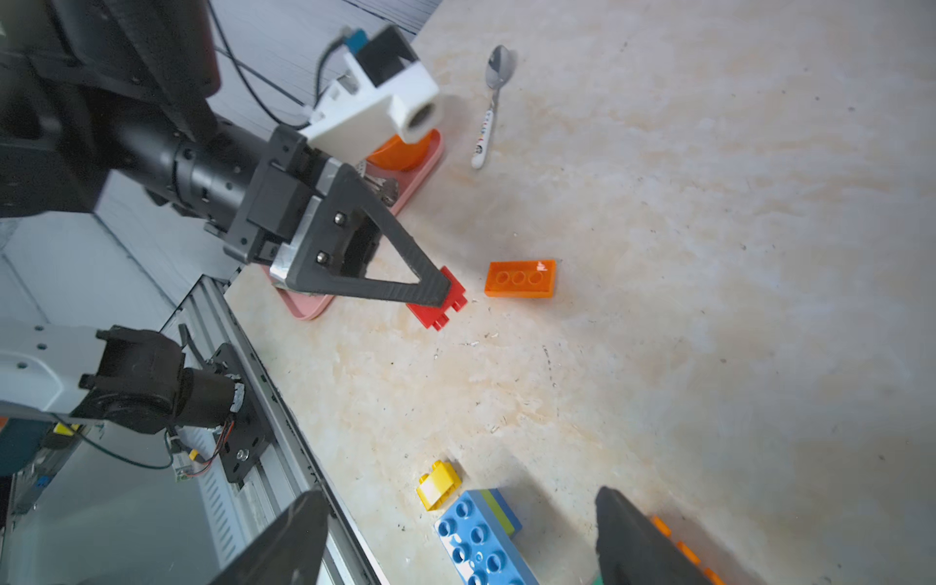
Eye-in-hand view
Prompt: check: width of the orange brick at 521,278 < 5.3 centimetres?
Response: Yes.

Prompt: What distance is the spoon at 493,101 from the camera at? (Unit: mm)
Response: 419 millimetres.

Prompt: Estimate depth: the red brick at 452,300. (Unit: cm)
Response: 18.8 centimetres.

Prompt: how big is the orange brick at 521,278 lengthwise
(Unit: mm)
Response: 65 millimetres.

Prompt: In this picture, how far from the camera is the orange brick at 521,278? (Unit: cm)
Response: 30.3 centimetres.

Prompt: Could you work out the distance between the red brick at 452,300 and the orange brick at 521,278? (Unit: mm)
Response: 132 millimetres.

